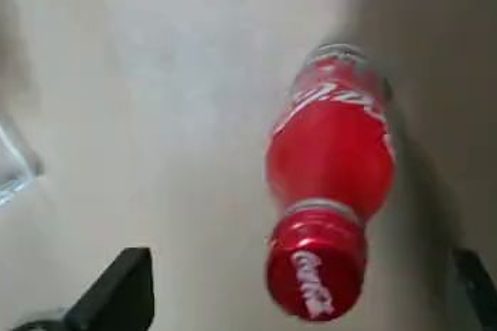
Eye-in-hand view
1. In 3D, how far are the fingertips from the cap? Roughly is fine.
about 1 cm
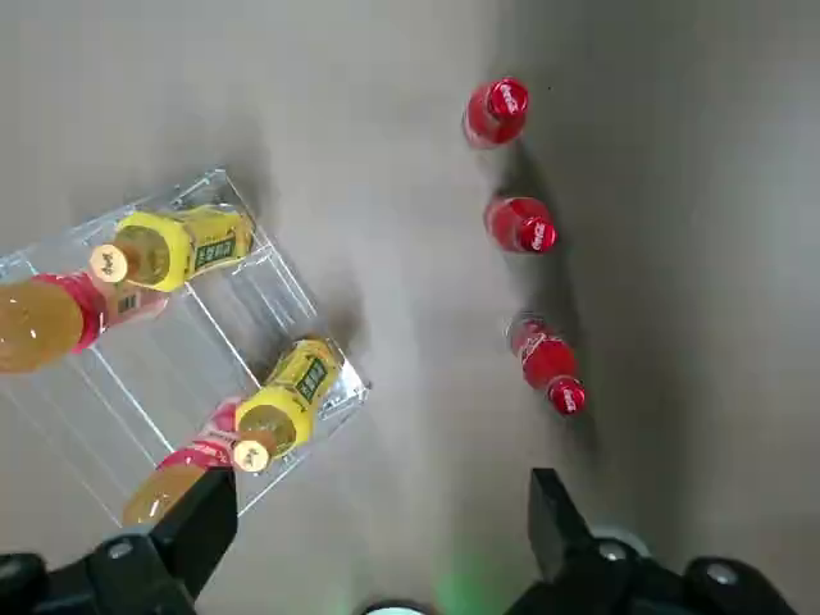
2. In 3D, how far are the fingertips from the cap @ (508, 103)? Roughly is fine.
about 31 cm
